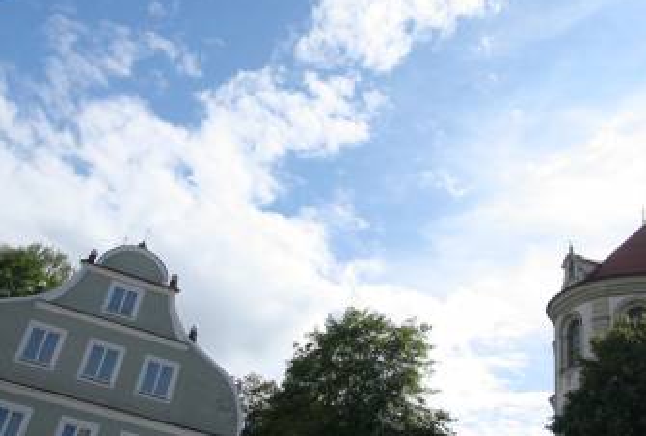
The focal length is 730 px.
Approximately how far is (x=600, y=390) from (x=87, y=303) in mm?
21576

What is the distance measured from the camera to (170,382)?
2940 centimetres

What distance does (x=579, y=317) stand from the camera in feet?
144

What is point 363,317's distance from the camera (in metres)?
42.3

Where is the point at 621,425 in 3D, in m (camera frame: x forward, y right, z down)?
(29.92, 11.99, 8.23)

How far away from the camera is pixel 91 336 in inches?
1134

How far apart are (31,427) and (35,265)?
15.9 m

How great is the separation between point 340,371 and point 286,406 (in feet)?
13.2

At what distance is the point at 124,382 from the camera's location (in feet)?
93.9

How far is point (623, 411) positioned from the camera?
30.1m

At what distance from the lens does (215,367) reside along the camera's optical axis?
30.2 metres

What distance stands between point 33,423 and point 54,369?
199cm

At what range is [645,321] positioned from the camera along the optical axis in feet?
110

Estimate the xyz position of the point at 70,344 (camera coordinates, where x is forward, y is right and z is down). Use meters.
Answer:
(28.37, -9.56, 4.72)

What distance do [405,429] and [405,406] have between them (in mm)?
1165

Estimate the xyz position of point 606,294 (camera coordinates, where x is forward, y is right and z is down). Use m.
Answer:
(42.66, 16.42, 4.32)

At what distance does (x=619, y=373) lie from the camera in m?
31.3

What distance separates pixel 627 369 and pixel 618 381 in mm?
629
